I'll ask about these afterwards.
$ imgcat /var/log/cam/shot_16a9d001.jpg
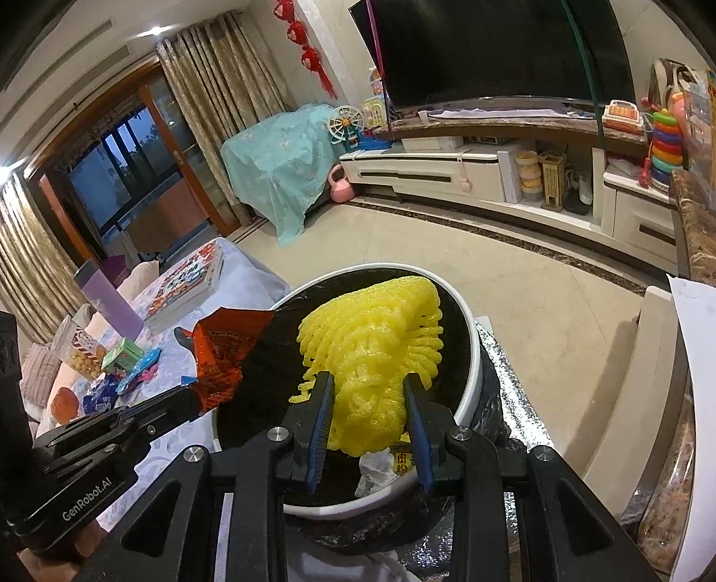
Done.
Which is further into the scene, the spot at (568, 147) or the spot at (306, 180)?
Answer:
The spot at (306, 180)
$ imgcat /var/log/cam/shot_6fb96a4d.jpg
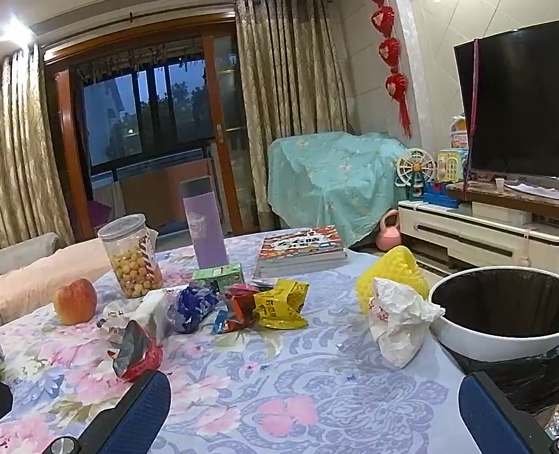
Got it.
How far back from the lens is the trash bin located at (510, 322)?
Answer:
40 cm
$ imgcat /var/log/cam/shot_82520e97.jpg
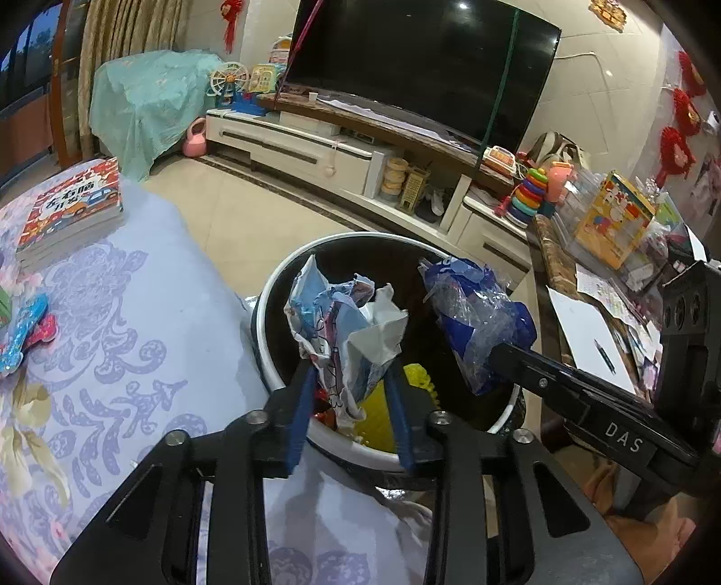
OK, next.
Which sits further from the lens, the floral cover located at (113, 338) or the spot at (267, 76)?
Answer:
The spot at (267, 76)
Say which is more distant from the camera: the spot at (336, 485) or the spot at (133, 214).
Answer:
The spot at (133, 214)
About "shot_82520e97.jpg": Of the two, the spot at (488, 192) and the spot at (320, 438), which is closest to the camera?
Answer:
The spot at (320, 438)
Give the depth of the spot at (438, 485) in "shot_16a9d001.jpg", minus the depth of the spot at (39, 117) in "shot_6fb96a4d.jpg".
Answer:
-220 cm
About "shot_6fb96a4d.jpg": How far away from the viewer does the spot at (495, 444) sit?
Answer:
7 cm
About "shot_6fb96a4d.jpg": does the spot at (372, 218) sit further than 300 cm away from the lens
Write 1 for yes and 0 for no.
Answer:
0
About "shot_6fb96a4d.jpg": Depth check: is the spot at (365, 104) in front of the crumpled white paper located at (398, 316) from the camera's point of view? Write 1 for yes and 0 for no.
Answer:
0
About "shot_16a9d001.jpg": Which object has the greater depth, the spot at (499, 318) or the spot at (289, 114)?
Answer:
The spot at (289, 114)
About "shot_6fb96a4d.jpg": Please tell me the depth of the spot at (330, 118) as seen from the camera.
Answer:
300 cm
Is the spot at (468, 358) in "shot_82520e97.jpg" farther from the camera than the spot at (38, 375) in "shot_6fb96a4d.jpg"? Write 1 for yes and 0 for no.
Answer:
0
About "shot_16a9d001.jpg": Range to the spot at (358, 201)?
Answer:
187 cm
